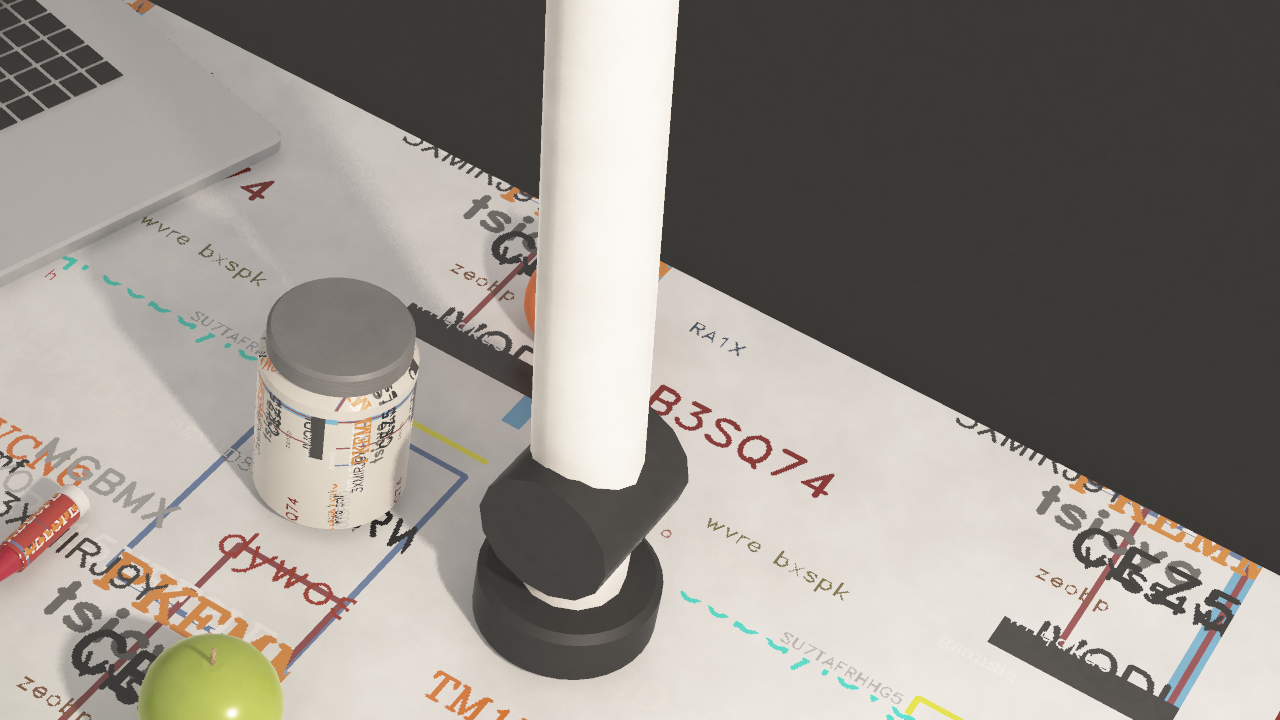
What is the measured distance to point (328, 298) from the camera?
136.9cm

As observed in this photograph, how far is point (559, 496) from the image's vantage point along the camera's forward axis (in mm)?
1278

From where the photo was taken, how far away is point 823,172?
8.609 feet

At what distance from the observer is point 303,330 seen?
4.431ft

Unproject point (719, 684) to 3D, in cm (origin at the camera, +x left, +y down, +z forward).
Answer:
(-4.0, 16.5, 137.4)

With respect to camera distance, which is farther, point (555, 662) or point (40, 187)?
point (40, 187)

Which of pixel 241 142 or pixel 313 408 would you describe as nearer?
pixel 313 408

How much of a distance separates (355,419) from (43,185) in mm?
313

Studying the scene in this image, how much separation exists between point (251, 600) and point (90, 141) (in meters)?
0.351

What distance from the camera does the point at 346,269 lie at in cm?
155.3

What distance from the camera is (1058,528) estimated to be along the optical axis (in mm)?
1485

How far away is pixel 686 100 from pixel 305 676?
4.631 ft

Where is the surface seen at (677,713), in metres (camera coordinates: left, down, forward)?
(-0.019, 0.178, 1.357)

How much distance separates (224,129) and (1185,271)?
1.254 metres

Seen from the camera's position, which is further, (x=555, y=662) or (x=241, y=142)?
(x=241, y=142)

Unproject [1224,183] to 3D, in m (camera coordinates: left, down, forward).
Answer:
(-0.584, -0.176, 2.698)

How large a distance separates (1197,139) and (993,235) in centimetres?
29.2

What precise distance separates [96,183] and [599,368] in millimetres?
447

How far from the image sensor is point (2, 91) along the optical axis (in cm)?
160.1

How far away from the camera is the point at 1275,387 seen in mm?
2494

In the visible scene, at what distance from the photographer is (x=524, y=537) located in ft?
4.299
